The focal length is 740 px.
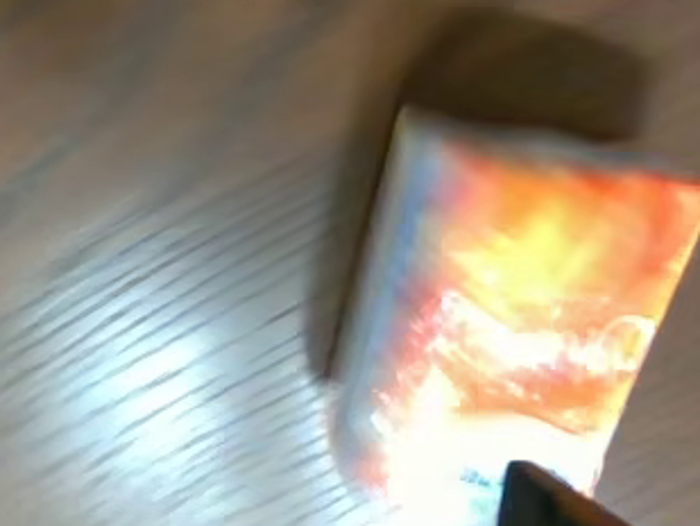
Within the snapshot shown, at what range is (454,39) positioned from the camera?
0.470 feet

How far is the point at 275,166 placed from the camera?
0.147m

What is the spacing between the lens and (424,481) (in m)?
0.154

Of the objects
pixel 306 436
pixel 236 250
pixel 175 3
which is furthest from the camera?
pixel 306 436

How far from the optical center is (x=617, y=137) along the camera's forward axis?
0.518 ft

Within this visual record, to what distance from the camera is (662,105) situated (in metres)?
0.157

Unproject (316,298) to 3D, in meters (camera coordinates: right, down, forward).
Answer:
(-0.008, 0.008, 0.161)

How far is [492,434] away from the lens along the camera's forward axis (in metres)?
0.150

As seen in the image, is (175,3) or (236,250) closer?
(175,3)

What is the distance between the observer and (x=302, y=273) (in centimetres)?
15.8

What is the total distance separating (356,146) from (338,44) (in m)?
0.020

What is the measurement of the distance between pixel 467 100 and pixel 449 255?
3.3 centimetres

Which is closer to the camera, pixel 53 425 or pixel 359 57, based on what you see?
pixel 359 57

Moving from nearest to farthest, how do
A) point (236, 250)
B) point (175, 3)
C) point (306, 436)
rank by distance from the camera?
point (175, 3), point (236, 250), point (306, 436)

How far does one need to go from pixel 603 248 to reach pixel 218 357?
8.1 cm

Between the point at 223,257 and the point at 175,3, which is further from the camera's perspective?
the point at 223,257

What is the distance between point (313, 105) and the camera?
5.64 inches

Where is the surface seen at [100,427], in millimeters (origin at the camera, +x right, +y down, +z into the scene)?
(-59, 39, 166)

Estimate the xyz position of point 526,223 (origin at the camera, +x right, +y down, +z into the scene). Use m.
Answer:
(0.029, -0.007, 0.134)

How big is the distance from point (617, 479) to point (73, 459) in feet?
0.443

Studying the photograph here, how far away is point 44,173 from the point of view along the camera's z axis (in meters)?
0.138

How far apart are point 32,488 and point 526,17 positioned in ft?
0.496

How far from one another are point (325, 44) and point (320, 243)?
41 mm
